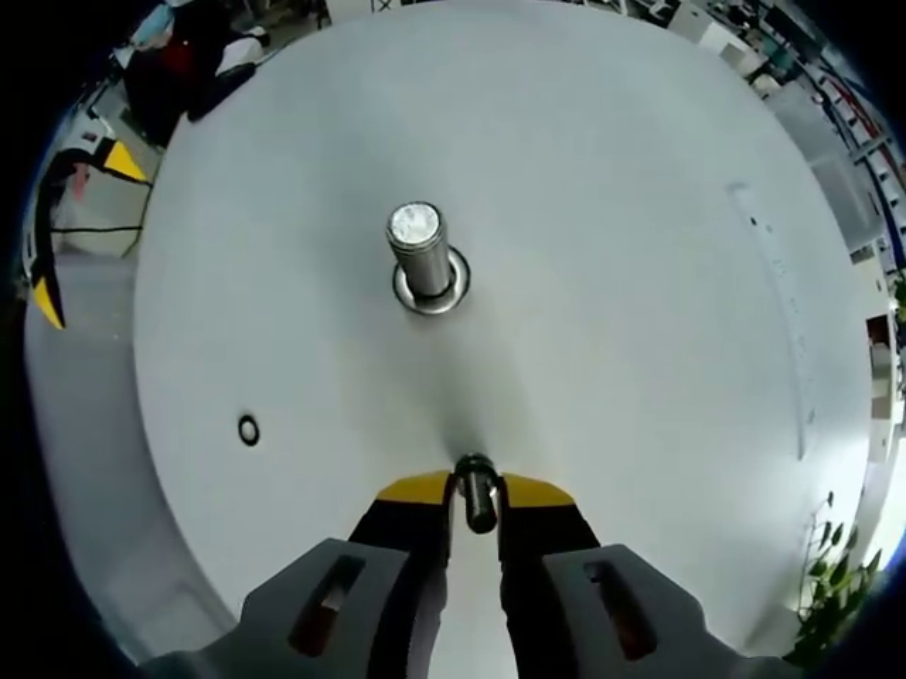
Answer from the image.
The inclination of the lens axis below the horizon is 82 deg.
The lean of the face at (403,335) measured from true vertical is 90 deg.
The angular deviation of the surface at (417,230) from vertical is 83 deg.
